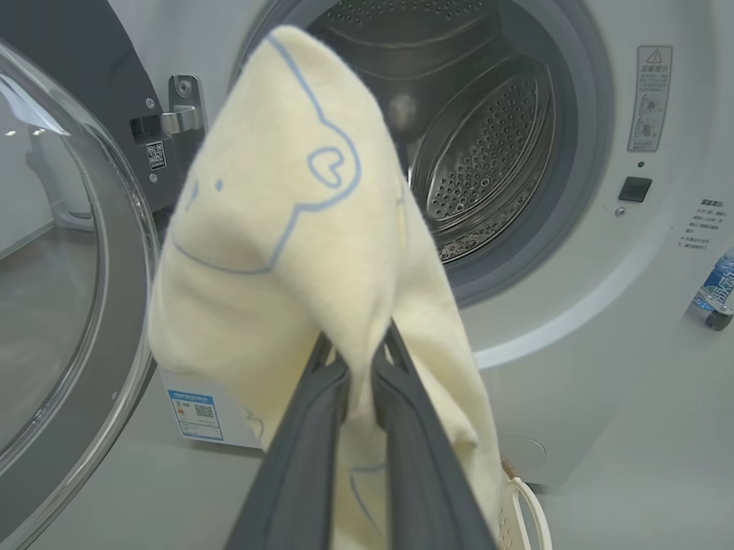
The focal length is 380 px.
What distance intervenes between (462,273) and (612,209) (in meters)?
0.148

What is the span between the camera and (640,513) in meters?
0.554

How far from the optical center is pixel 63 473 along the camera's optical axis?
0.670ft

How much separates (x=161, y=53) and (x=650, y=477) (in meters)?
0.862

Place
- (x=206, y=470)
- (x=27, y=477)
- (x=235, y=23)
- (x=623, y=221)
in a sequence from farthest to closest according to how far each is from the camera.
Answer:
(x=206, y=470), (x=623, y=221), (x=235, y=23), (x=27, y=477)

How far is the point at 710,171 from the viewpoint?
298 millimetres

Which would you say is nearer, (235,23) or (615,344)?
(235,23)

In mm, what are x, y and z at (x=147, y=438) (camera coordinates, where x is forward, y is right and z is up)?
(592, -350, -262)

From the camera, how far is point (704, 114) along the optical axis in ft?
0.919

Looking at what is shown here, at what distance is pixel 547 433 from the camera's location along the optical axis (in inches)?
19.20

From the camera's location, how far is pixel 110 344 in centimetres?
25.5

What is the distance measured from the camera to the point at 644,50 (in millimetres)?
271

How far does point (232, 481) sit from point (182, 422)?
4.49 inches

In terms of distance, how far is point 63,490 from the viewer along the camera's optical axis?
19.9cm

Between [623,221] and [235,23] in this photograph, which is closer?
[235,23]

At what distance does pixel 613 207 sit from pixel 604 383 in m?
0.213

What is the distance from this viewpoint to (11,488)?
0.678ft

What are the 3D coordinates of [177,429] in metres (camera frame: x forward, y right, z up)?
(0.608, -0.309, -0.253)

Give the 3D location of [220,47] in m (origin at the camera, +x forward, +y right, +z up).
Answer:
(0.290, -0.117, 0.182)

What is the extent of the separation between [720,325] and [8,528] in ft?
4.428

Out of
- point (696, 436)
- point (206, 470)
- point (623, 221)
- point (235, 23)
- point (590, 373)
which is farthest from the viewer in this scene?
point (696, 436)

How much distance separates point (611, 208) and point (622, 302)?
0.097 metres

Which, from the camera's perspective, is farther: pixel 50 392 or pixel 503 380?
pixel 503 380
